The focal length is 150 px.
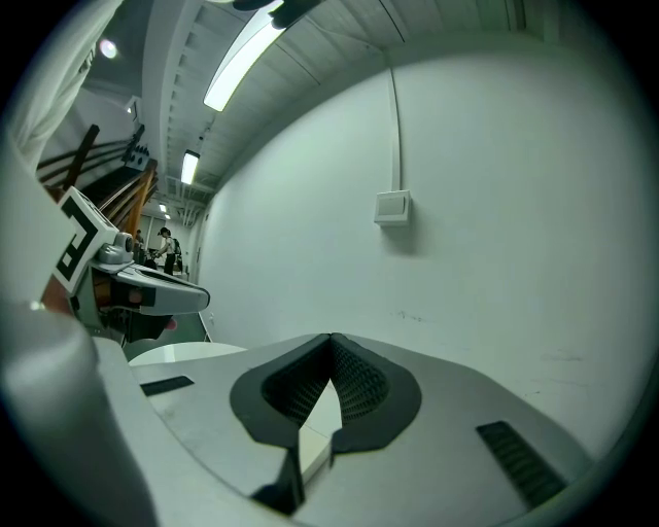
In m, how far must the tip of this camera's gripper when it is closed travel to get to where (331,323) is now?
0.398

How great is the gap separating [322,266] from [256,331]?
591 millimetres

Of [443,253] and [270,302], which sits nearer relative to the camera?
[443,253]

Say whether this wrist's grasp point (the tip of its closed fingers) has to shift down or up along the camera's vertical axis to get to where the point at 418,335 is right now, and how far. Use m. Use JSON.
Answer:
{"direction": "down", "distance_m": 0.119}

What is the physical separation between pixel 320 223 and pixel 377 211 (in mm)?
234

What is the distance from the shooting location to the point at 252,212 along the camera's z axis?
3.179 feet

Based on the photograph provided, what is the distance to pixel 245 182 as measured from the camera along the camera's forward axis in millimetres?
1213

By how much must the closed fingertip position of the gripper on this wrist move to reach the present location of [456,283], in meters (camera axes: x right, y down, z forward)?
(0.279, -0.006, 0.178)

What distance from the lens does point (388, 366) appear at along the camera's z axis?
6.6 cm

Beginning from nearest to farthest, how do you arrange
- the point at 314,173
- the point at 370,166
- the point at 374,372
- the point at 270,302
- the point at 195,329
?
the point at 374,372, the point at 370,166, the point at 314,173, the point at 270,302, the point at 195,329

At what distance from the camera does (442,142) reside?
308mm

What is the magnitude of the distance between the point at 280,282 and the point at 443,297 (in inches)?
23.67

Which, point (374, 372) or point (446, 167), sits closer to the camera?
point (374, 372)

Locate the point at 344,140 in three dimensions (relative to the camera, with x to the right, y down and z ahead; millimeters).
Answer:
(51, -484, 527)

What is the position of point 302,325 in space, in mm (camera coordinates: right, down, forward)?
(-110, 240, 557)

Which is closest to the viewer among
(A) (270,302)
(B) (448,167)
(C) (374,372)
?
(C) (374,372)

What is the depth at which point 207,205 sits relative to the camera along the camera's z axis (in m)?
2.943

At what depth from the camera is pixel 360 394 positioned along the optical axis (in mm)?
70

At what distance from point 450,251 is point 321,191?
47.5 centimetres

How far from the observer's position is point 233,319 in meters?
1.025

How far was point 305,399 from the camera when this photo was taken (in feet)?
0.241

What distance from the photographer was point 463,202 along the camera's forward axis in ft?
0.926

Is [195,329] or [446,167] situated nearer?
[446,167]

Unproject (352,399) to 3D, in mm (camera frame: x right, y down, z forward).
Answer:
(13, 82, 75)

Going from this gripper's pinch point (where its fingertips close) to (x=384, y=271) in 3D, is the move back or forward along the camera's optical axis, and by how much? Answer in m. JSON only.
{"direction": "forward", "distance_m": 0.286}

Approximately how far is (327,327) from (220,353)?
45.3cm

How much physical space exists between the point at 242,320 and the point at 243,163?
1.640m
